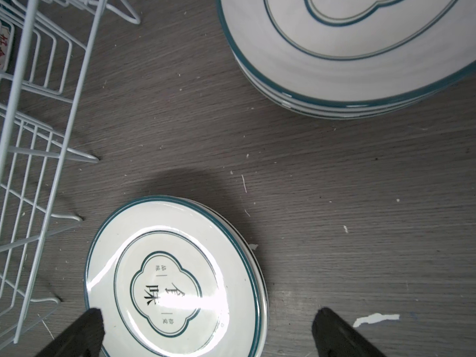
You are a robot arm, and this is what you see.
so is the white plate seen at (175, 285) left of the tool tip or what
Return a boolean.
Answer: True
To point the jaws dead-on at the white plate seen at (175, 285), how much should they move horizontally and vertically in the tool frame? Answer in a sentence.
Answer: To line the gripper up with the white plate seen at (175, 285) in its own frame, it should move 3.5 cm to the left and 7.1 cm down.
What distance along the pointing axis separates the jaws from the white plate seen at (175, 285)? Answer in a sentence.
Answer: The fingertips would come level with the white plate seen at (175, 285) after a forward move of 8.1 cm.
